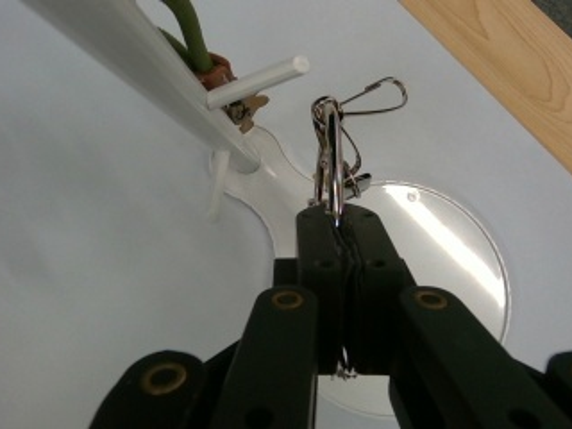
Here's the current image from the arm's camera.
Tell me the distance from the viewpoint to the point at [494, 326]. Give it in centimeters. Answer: 26.4cm
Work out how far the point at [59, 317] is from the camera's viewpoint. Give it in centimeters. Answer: 31.7cm
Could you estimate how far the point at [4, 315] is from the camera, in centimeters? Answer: 32.4cm
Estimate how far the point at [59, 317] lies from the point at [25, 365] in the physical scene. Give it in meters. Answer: 0.048m
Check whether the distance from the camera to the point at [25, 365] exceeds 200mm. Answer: yes
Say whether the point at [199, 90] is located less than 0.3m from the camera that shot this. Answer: yes
